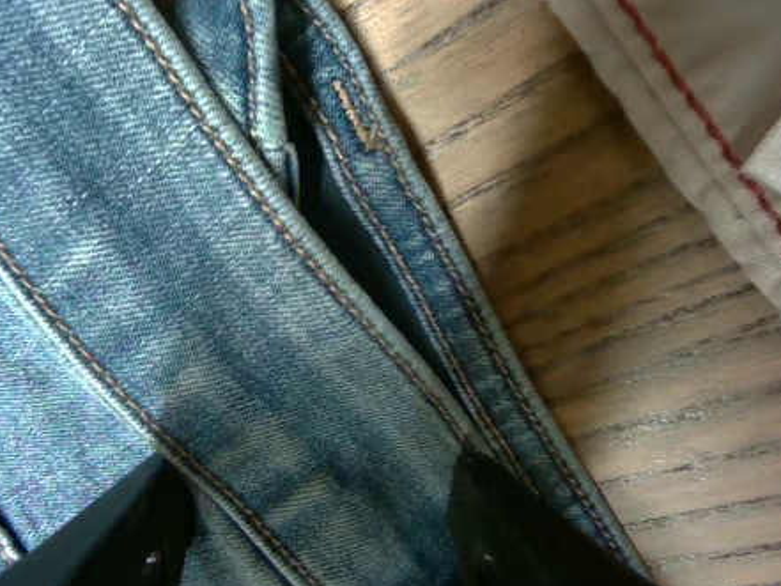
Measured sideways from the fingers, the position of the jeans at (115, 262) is 3.1 centimetres to the left.
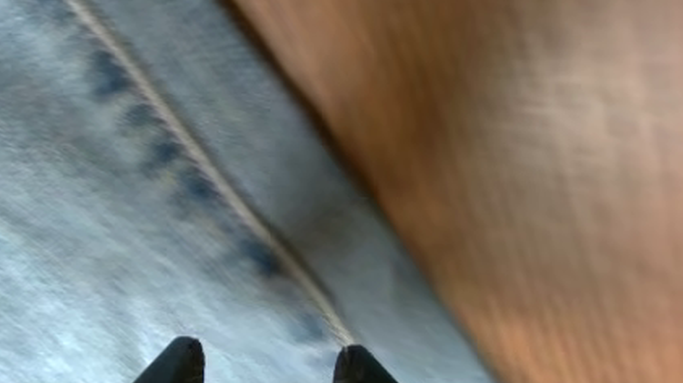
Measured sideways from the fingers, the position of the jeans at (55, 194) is 4.8 centimetres to the left.
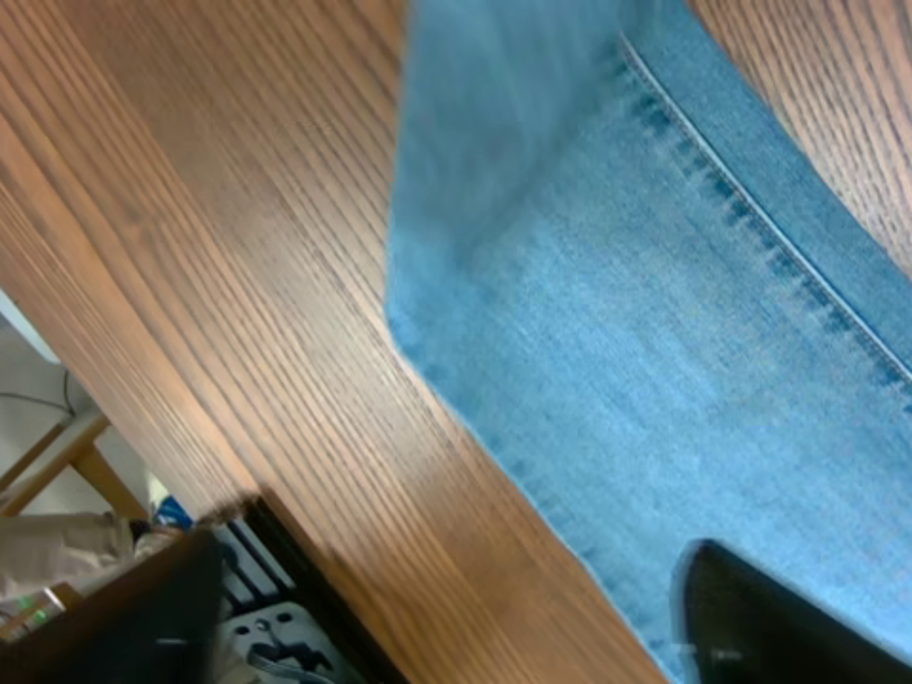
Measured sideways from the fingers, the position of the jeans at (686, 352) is 9.4 centimetres to the right.
